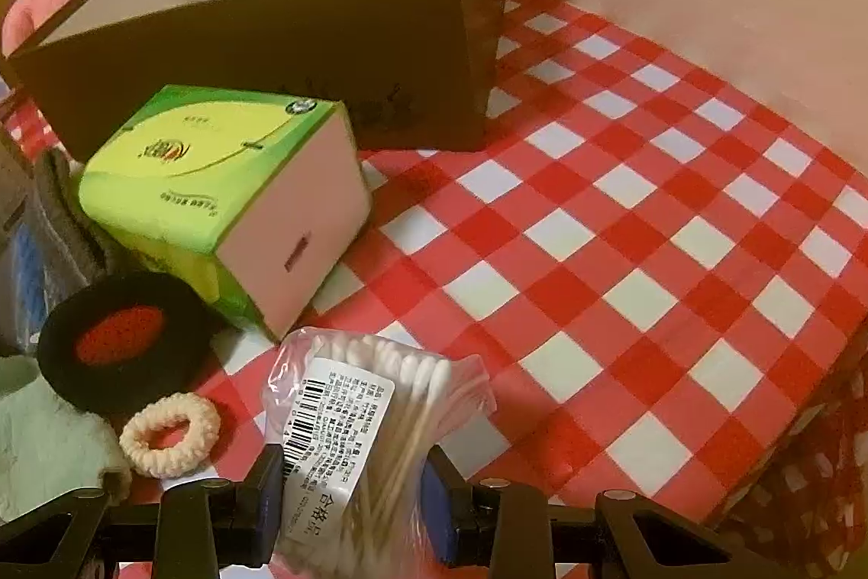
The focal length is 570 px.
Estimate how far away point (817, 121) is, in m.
0.265
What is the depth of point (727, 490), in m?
0.187
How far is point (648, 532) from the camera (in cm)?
8.5
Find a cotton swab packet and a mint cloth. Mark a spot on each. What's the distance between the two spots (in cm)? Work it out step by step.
Cotton swab packet: at (355, 408), depth: about 14.3 cm
Mint cloth: at (29, 446), depth: about 24.8 cm
Gap across the image: about 16.7 cm
Depth gap = 24.8 - 14.3 = 10.5 cm
Straight-line distance = sqrt(gap across the image^2 + depth gap^2) = sqrt(16.7^2 + 10.5^2) = 19.7 cm
